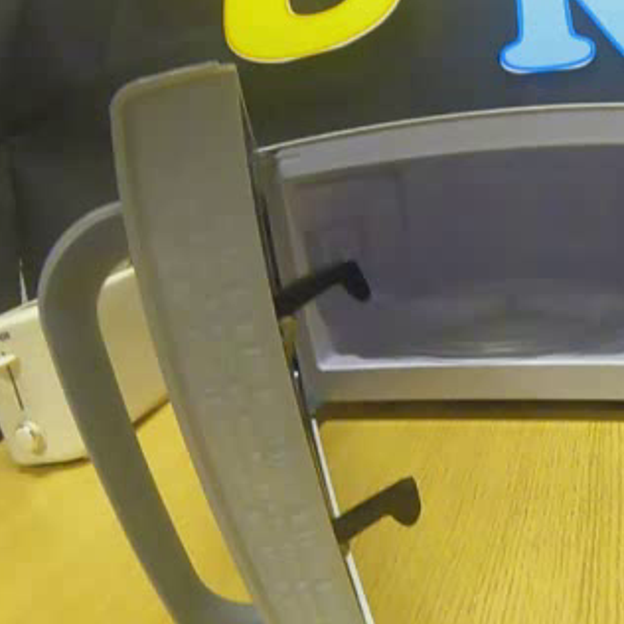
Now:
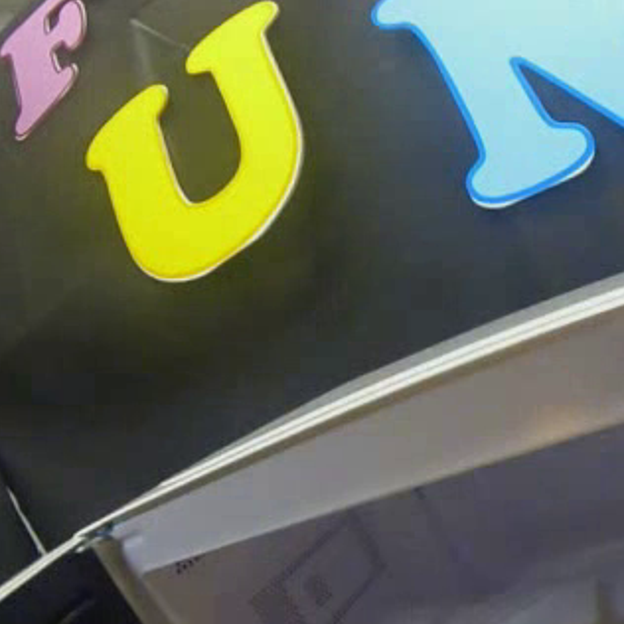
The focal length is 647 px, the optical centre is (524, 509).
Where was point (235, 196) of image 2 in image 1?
[334, 17]
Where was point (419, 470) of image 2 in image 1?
[490, 150]
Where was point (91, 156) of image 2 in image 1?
out of view
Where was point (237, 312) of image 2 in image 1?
[296, 97]
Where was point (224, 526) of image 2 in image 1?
[369, 162]
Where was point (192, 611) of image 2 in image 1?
[298, 219]
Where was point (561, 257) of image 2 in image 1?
hidden
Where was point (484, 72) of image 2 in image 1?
out of view
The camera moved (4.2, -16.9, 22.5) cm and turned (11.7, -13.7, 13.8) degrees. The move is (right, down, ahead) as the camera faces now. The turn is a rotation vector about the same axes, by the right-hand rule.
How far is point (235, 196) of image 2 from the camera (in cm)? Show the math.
Match in image 1: (334, 17)
Lens distortion: too large to triangulate
Depth ≈ 51.8 cm
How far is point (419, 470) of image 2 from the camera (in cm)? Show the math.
Match in image 1: (490, 150)
Lens distortion: too large to triangulate
Depth ≈ 16.8 cm
